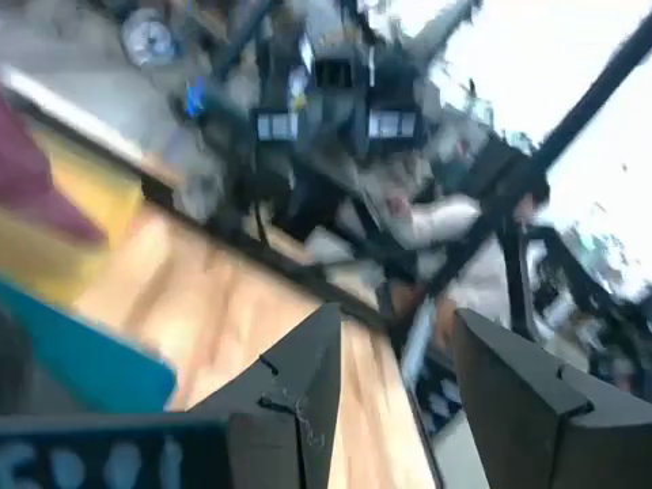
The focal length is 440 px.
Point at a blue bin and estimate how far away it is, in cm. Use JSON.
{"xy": [121, 381], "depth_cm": 32.3}
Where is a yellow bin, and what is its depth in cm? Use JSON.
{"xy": [22, 250], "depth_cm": 36.3}
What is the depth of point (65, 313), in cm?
31.0
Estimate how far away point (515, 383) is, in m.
0.073
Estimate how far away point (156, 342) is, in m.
0.439
